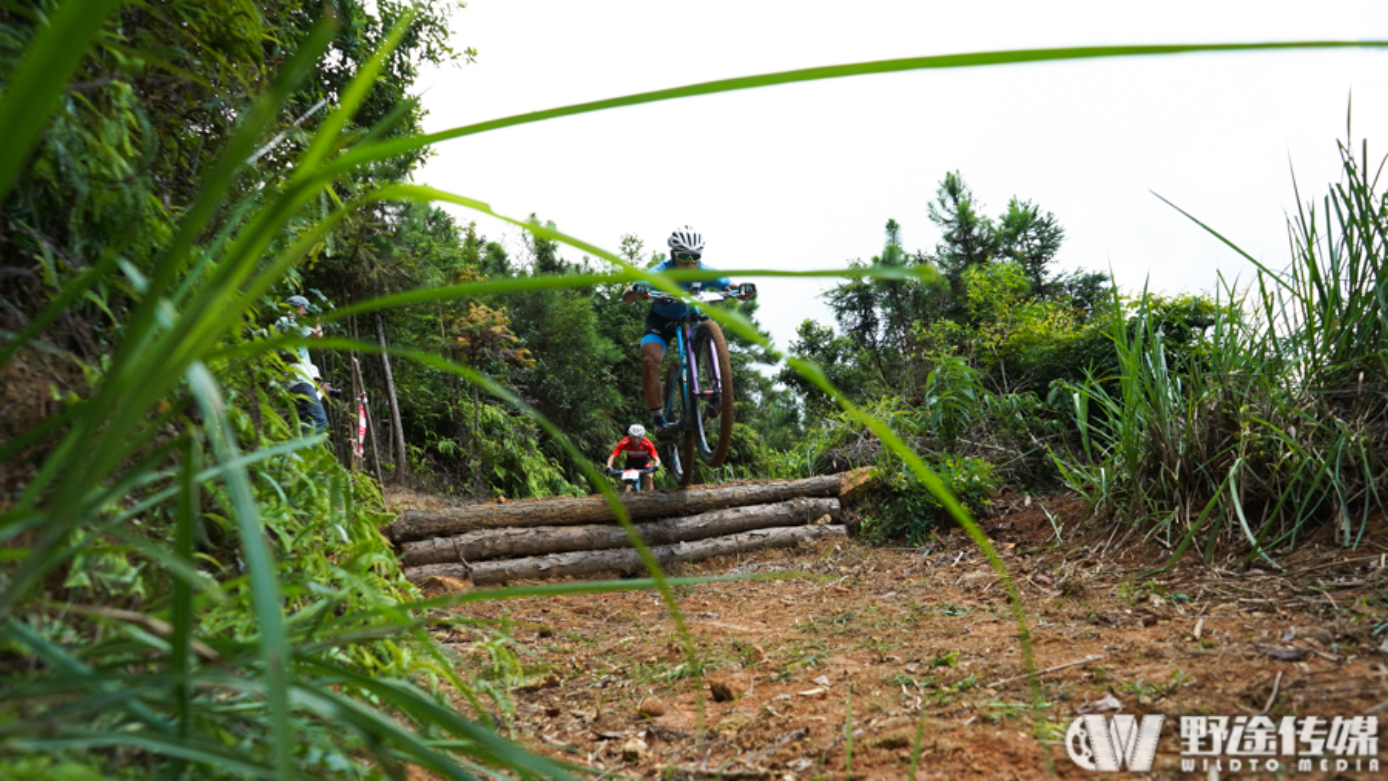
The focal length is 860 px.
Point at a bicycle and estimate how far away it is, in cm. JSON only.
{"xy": [699, 386], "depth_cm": 448.2}
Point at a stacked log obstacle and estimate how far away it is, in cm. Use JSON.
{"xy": [605, 540], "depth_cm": 406.9}
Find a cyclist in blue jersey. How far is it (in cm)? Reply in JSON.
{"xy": [668, 317], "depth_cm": 458.6}
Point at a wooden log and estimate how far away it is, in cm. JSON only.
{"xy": [602, 510], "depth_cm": 408.7}
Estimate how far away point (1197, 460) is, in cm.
249.3
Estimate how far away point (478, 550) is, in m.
3.80
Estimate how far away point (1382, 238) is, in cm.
221.2
